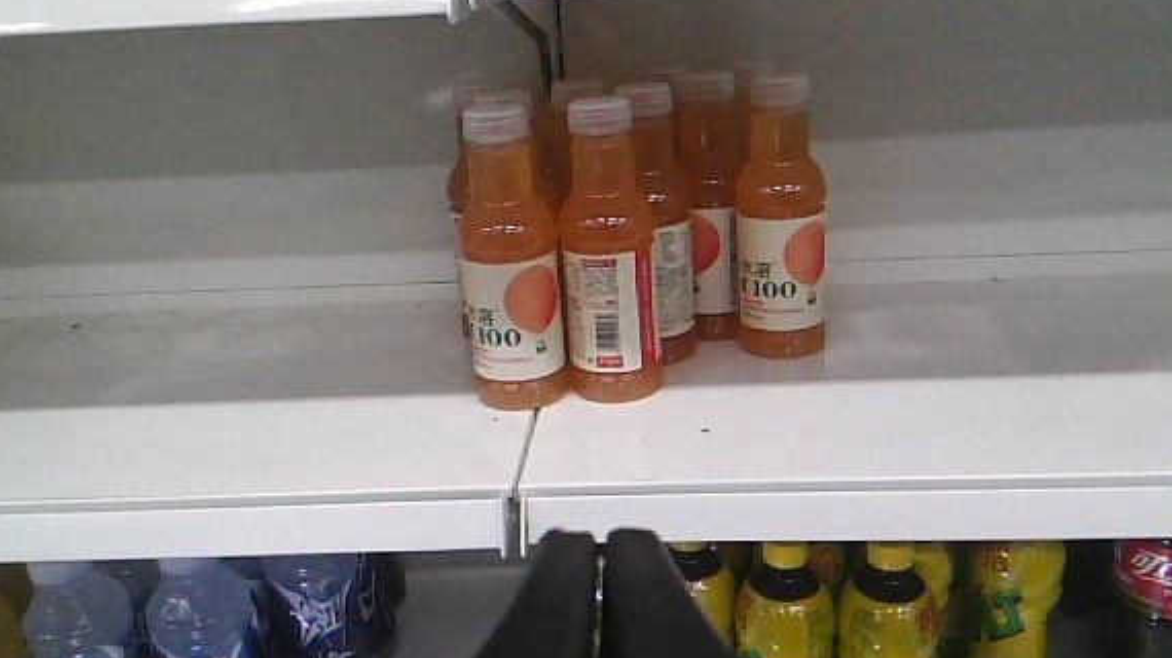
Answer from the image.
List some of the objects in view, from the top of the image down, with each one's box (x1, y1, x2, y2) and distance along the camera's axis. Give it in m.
- orange juice bottle: [676, 70, 740, 341], 0.727 m
- orange juice bottle: [736, 74, 827, 358], 0.689 m
- orange juice bottle: [537, 78, 605, 202], 0.661 m
- orange juice bottle: [617, 82, 697, 364], 0.685 m
- orange juice bottle: [559, 97, 664, 403], 0.638 m
- orange juice bottle: [461, 103, 570, 409], 0.643 m

